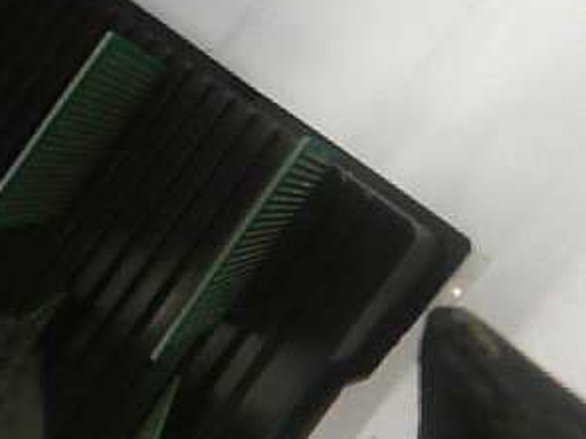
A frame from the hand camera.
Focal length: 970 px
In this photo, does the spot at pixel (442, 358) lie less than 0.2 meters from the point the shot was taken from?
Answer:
Yes
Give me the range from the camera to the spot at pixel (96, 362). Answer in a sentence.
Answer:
Measured from the camera, the spot at pixel (96, 362) is 0.297 meters away.
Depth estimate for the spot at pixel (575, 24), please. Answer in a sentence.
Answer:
The spot at pixel (575, 24) appears at a camera distance of 0.315 meters.
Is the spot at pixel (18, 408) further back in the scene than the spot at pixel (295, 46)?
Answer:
No
